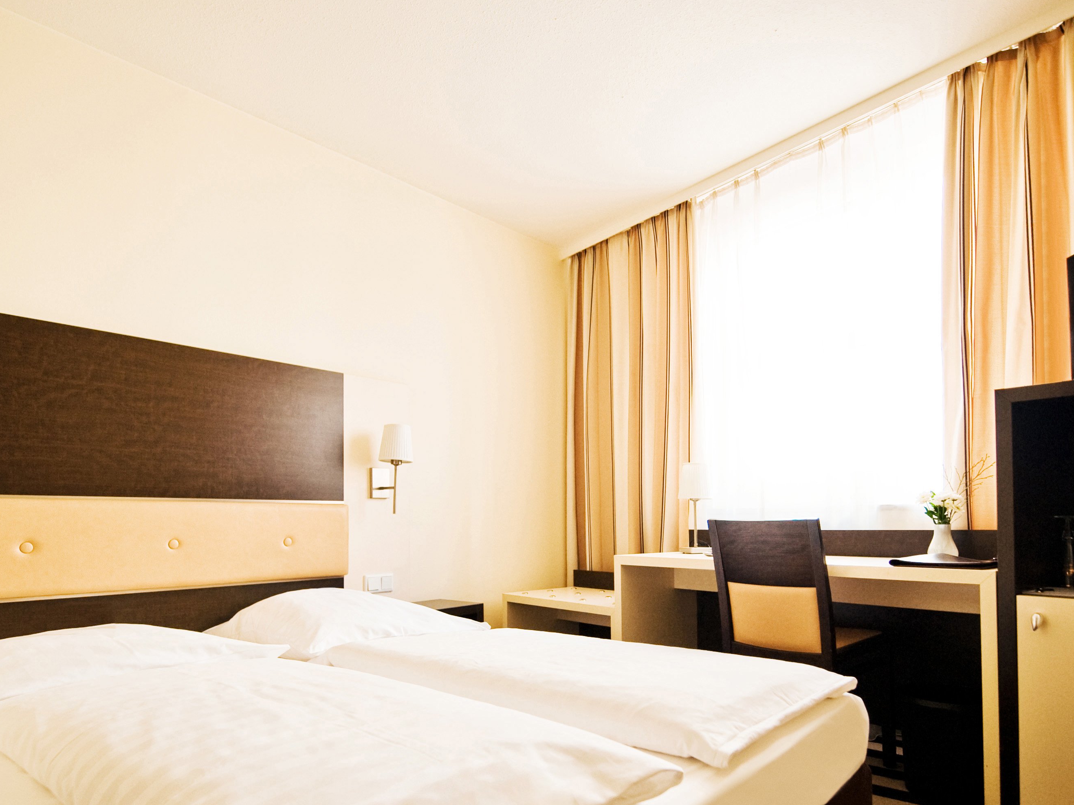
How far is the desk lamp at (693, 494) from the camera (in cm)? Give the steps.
Edge pixels: (693, 462), (695, 554)
Actual size ≈ 41.7 cm
Size in pixels = √((695 − 693)² + (554 − 462)²) = 92 px
Focal length ≈ 670 px
Distance = focal length × actual size / size in pixels = 670 × 41.7 / 92 = 303.7 cm
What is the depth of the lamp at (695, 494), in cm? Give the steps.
Edge pixels: (692, 462), (695, 554)
Actual size ≈ 41.8 cm
Size in pixels = √((695 − 692)² + (554 − 462)²) = 92 px
Distance = focal length × actual size / size in pixels = 670 × 41.8 / 92 = 304.4 cm
